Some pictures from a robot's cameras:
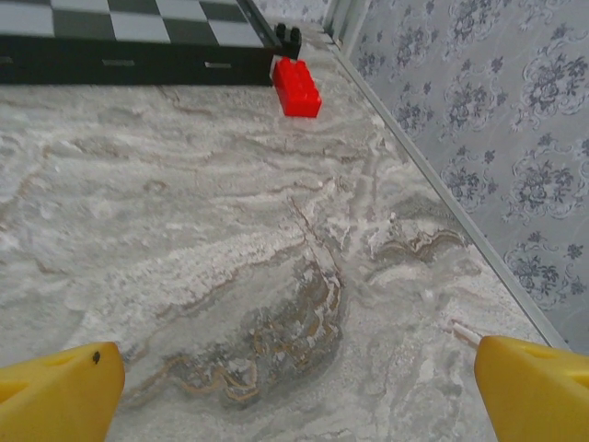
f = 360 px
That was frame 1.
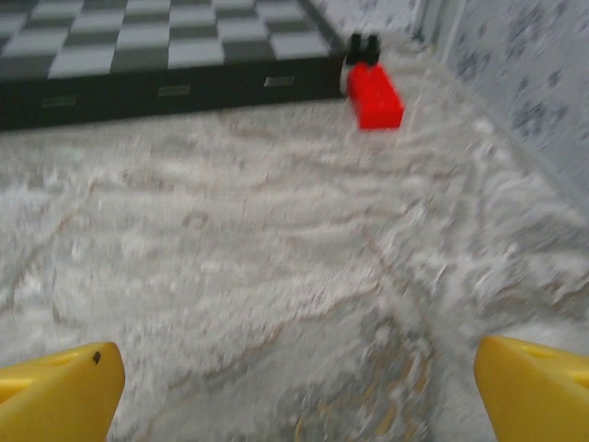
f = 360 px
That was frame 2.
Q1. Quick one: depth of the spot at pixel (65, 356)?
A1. Somewhere near 82 mm.

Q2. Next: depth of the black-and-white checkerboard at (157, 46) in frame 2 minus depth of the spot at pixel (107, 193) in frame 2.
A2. By about 54 mm.

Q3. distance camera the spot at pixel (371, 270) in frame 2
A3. Roughly 188 mm from the viewpoint.

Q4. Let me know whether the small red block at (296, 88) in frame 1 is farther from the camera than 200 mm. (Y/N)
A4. Y

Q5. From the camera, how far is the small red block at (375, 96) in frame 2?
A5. Estimated at 273 mm.

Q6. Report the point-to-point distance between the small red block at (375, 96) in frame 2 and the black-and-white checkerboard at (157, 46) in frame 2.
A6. Just about 173 mm.

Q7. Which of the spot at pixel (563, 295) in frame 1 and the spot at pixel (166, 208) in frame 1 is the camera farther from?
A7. My answer is the spot at pixel (563, 295) in frame 1.

